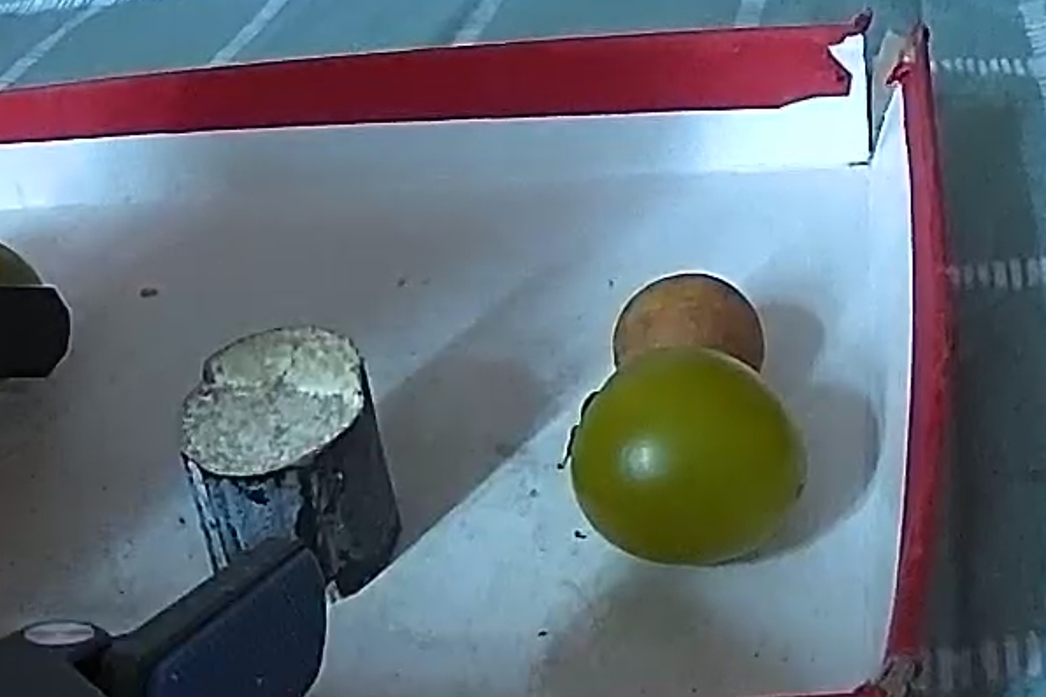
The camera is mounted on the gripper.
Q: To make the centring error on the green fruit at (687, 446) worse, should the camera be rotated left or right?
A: Left.
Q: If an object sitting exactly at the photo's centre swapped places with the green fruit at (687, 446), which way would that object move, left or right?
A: Right.
